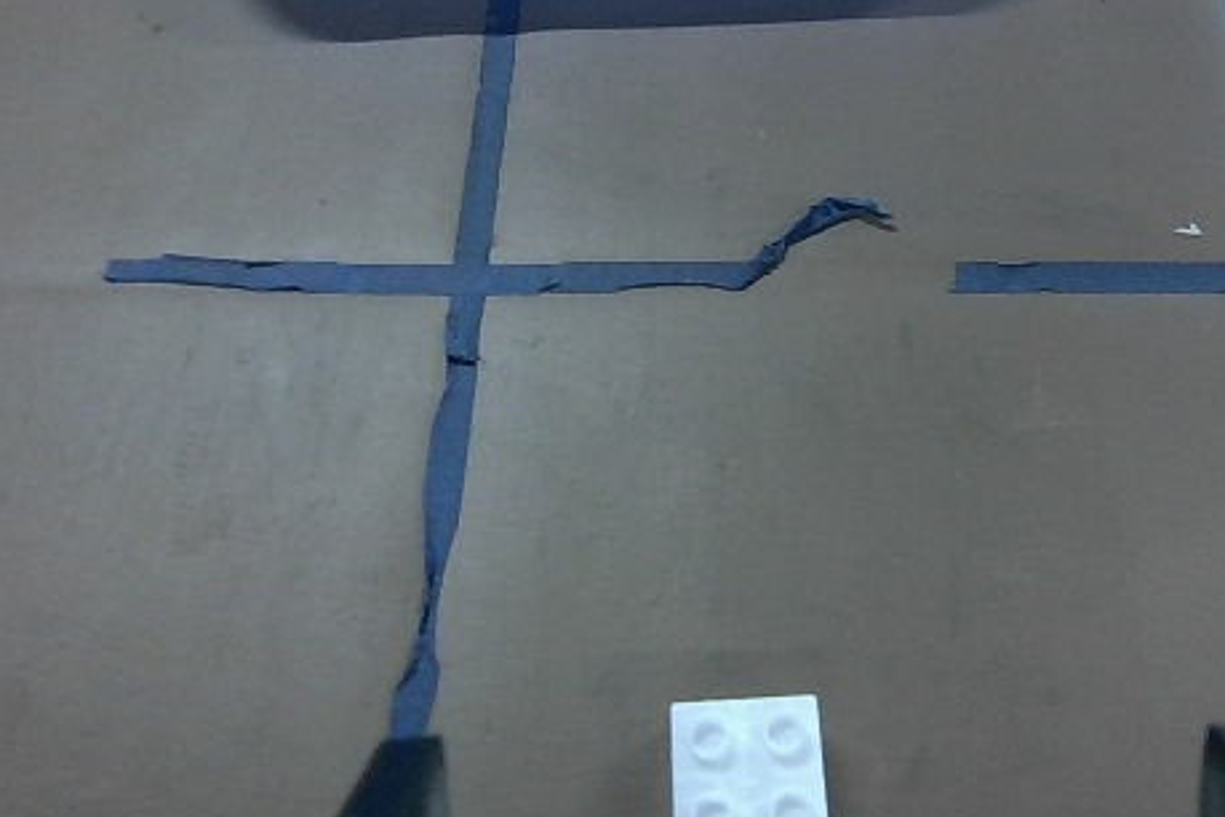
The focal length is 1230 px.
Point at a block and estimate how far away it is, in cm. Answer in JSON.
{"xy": [748, 756], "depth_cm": 25.8}
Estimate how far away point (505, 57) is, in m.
0.39
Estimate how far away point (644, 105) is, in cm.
37.7
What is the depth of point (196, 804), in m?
0.27
